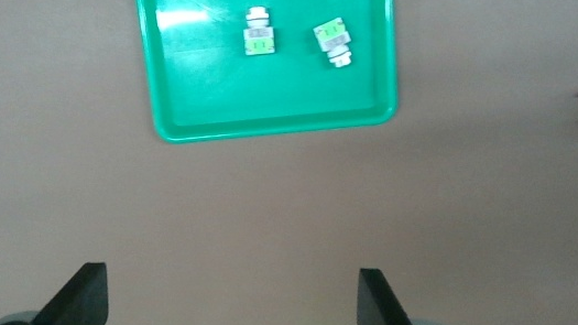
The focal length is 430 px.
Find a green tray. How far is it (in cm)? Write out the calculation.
Pixel: (210, 90)
Opposite edges: (145, 51), (393, 25)
Span in the image = √((393 − 145)² + (51 − 25)²) = 249 px
Real span ≈ 33.7 cm
Depth = focal length × real span / span in the image = 430 × 33.7 / 249 = 58.2 cm
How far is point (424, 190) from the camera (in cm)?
63.9
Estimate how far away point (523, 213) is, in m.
0.645
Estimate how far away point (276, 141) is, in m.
0.626
